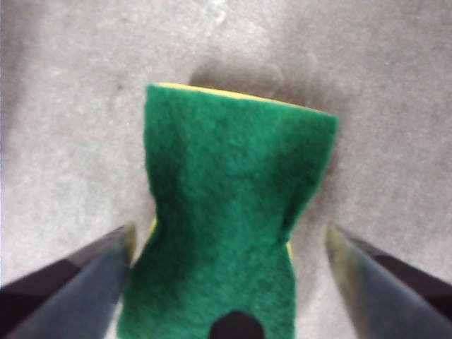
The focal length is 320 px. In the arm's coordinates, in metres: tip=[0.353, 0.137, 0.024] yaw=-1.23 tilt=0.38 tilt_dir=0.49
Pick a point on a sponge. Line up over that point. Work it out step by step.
Sponge: at (233, 212)
Spot straight below the gripper: (231, 230)
Offset right in the image ≈ 0.002 m
Offset up in the image ≈ 0.011 m
Image right, in the arm's axes = (cos(yaw), sin(yaw)) = (cos(-1.23), sin(-1.23)) = (0.334, -0.942)
Image up, in the arm's axes = (-sin(yaw), cos(yaw)) = (0.942, 0.334)
Move = offset right · image right + offset up · image up = 0.002 · (0.334, -0.942) + 0.011 · (0.942, 0.334) = (0.011, 0.002) m
New position = tip + move = (0.353, 0.137) + (0.011, 0.002) = (0.364, 0.139) m
Distance to move = √(0.011² + 0.002²) = 0.011 m
Lined up already (within 0.02 m)? 0.011 < 0.02, so yes
